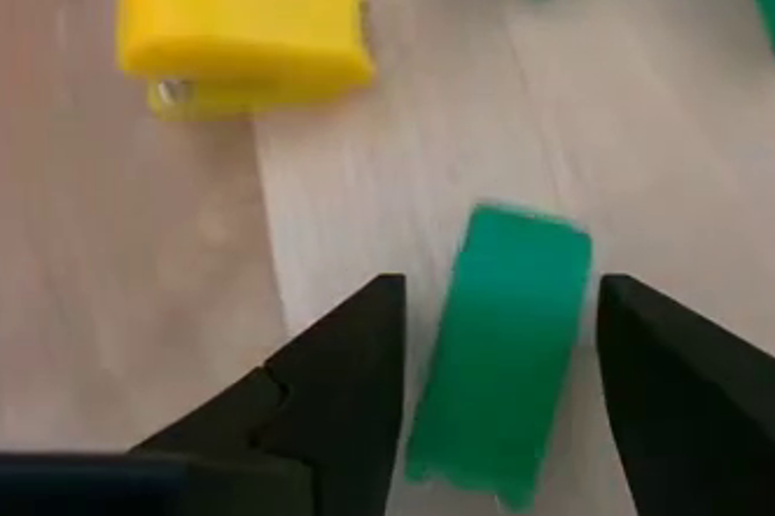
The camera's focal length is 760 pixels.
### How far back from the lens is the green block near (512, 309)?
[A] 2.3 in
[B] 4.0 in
B

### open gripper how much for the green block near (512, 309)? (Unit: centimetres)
1.8 cm

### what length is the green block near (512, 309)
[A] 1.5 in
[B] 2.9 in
A

